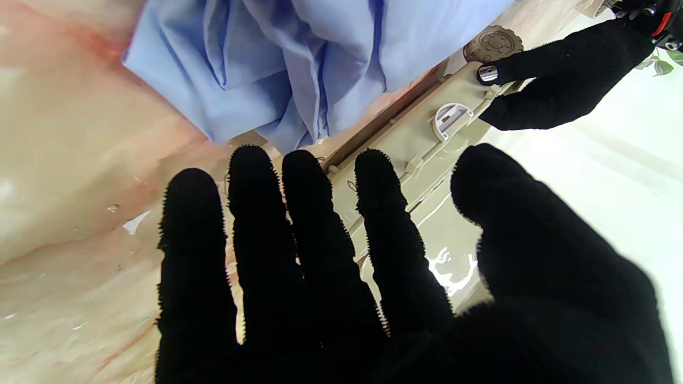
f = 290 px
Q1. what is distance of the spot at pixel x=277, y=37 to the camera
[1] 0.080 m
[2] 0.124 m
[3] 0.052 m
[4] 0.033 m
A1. 1

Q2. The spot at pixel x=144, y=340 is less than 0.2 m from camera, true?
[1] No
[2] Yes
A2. 1

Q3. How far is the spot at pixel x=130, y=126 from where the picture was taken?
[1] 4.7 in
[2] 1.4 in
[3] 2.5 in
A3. 1

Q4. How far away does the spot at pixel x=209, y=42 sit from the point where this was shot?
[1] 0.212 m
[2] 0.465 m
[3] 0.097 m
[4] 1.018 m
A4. 3

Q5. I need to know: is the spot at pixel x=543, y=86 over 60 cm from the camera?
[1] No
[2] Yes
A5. 1

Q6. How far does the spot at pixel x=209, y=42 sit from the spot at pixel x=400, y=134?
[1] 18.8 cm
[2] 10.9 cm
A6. 1

